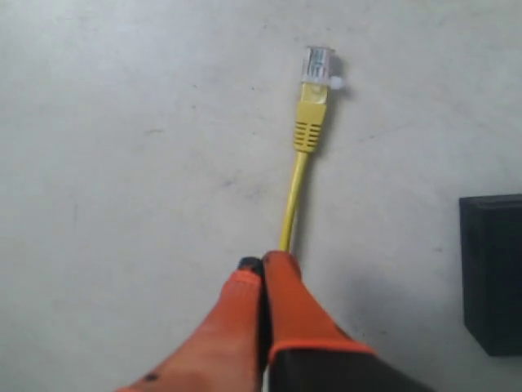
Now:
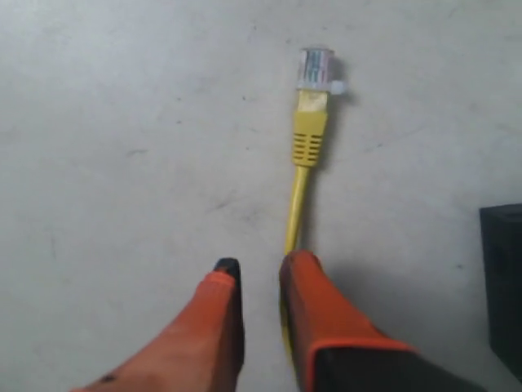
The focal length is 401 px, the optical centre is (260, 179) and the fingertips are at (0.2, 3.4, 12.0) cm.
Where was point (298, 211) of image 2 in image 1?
[297, 192]
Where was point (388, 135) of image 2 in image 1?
[381, 127]
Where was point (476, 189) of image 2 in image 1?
[457, 181]
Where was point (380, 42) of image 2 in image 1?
[378, 44]
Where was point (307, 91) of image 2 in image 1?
[309, 85]
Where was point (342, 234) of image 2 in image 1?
[334, 215]
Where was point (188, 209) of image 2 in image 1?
[197, 186]
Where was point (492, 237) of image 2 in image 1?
[469, 223]
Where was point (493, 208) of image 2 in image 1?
[472, 198]
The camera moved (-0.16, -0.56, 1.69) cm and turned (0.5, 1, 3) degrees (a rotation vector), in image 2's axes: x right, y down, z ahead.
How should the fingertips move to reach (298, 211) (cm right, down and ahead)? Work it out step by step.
Match in image 1: (297, 192)
Lens distortion: small
With the camera's turn undone = (297, 192) rotated by (-0.5, -1, -3) degrees = (291, 194)
Parallax in y = 194 - 211 = -17 px
Pixels from centre = 194 - 179 = 15 px
Depth = (focal length * move down - pixels from centre * move ahead) / parallax = (401 * (-0.56) - 15 * 1.69) / (-17) = (-224.56 - 25.35) / (-17) = -249.91 / (-17) = 14.7 cm
Right of the camera = (x - centre x) * depth / focal length = (298 - 260) * 14.7 / 401 = 1.4 cm
Down from the camera = (y - centre y) * depth / focal length = (211 - 179) * 14.7 / 401 = 1.2 cm
Offset = (right, down, depth) - fingertips = (1.4, 1.2, 14.7) - (0.2, 3.4, 12.0) = (1.2, -2.2, 2.7) cm
Between the fingers? no
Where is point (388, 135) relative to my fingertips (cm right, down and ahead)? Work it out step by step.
Match in image 1: (381, 127)
Lens distortion: small
With the camera's turn undone = (381, 127) rotated by (-0.5, -1, -3) degrees = (371, 125)
Parallax in x = 371 - 388 = -17 px
Pixels from centre = 371 - 260 = 111 px
Depth = (focal length * move right - pixels from centre * move ahead) / parallax = (401 * (-0.16) - 111 * 1.69) / (-17) = (-64.16 - 187.59) / (-17) = -251.75 / (-17) = 14.8 cm
Right of the camera = (x - centre x) * depth / focal length = (388 - 260) * 14.8 / 401 = 4.7 cm
Down from the camera = (y - centre y) * depth / focal length = (135 - 179) * 14.8 / 401 = -1.6 cm
Offset = (right, down, depth) - fingertips = (4.7, -1.6, 14.8) - (0.2, 3.4, 12.0) = (4.5, -5.0, 2.8) cm
Between the fingers? no
